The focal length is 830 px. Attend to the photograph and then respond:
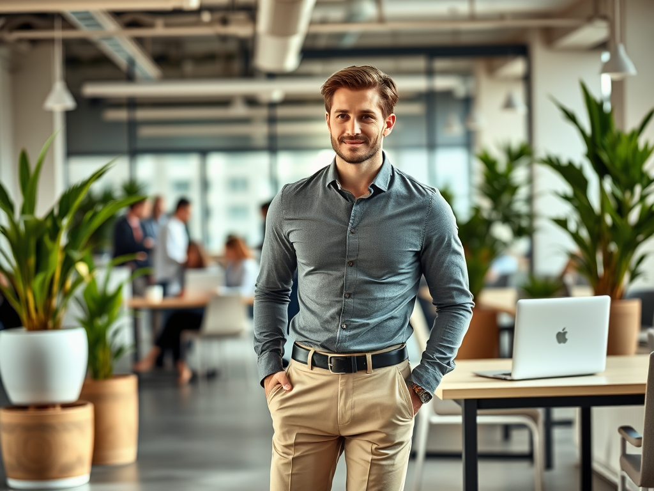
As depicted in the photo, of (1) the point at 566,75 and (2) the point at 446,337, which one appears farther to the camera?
(1) the point at 566,75

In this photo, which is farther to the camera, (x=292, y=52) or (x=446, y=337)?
(x=292, y=52)

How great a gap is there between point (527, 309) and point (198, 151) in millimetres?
9935

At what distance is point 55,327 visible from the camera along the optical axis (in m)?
4.39

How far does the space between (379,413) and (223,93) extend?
29.9 feet

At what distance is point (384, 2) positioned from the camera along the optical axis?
990cm

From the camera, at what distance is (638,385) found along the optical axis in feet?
9.84

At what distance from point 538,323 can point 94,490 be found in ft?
8.32

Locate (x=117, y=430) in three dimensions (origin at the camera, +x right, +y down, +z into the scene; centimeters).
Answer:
(-120, 106, 475)

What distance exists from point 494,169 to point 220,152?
15.4ft

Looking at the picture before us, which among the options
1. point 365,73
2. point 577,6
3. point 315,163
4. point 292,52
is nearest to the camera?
point 365,73

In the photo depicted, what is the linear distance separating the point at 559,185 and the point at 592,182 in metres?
0.42

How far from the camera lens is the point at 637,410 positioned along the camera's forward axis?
3.77 metres

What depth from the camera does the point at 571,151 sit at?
10586 millimetres

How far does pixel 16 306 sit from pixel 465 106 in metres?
9.30

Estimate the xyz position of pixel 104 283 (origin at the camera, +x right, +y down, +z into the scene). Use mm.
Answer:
(-1263, 216, 4699)

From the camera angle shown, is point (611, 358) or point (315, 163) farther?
point (315, 163)

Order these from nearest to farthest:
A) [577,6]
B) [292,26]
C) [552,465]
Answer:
1. [552,465]
2. [292,26]
3. [577,6]

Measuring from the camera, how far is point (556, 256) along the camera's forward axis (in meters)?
10.5

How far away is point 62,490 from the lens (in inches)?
168

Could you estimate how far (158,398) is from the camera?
22.5 feet

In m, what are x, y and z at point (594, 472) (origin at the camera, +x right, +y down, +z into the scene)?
(1.44, 1.22, 4.46)

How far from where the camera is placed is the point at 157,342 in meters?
8.06
